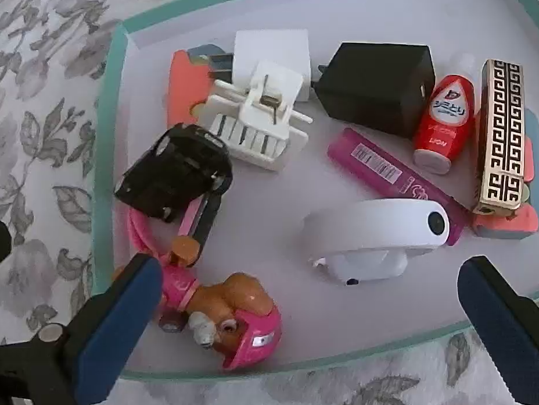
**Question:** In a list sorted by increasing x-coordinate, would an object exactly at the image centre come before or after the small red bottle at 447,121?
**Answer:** before

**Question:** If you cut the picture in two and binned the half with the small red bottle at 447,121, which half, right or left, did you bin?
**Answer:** right

